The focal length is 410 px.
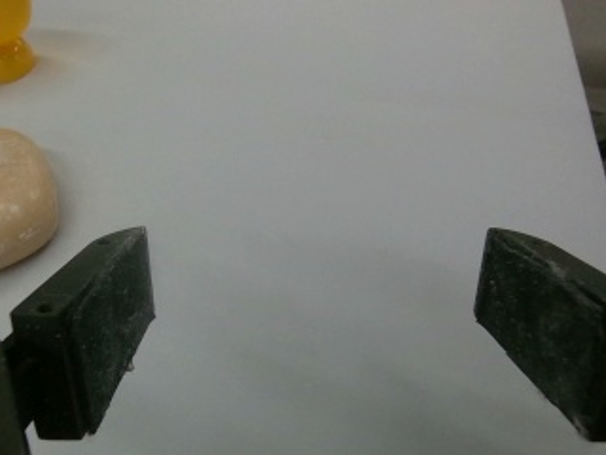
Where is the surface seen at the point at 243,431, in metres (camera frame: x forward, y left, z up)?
(0.115, 0.017, -0.057)

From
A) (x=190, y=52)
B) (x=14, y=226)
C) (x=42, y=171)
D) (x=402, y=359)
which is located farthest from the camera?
(x=190, y=52)

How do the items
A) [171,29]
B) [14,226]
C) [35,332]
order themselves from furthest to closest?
[171,29]
[14,226]
[35,332]

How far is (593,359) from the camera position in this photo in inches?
2.61

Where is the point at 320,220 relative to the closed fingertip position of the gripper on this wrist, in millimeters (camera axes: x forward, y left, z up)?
(58, -4, 9)

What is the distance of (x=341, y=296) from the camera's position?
0.474 ft

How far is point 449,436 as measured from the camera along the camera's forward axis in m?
0.11

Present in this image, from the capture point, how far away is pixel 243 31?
1.058ft

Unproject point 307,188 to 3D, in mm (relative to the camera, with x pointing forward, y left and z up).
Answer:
(185, -2, 17)

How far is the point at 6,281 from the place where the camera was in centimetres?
15.6

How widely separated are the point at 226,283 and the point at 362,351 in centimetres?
5.4

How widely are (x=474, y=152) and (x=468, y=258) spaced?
6.6cm

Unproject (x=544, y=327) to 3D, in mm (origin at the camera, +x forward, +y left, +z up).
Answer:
(75, -43, -18)

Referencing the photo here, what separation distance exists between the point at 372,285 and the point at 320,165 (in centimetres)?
7.1

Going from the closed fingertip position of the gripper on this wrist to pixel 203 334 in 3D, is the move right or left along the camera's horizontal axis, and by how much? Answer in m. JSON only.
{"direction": "left", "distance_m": 0.036}

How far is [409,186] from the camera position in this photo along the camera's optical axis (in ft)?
0.60

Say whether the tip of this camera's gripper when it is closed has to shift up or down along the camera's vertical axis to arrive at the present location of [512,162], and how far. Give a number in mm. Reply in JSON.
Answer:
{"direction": "up", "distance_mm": 36}

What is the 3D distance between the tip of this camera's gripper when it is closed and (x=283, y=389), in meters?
0.04

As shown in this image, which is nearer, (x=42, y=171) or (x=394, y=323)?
(x=394, y=323)

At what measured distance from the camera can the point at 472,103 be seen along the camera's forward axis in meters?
0.23

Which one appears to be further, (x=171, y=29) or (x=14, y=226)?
(x=171, y=29)

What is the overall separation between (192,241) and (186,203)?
0.02 m

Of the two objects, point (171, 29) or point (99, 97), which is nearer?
point (99, 97)

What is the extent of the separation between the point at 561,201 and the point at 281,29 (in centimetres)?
23.9

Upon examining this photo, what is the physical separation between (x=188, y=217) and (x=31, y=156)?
77 mm

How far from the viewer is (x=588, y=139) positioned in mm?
198

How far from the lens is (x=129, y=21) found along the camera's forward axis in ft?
1.18
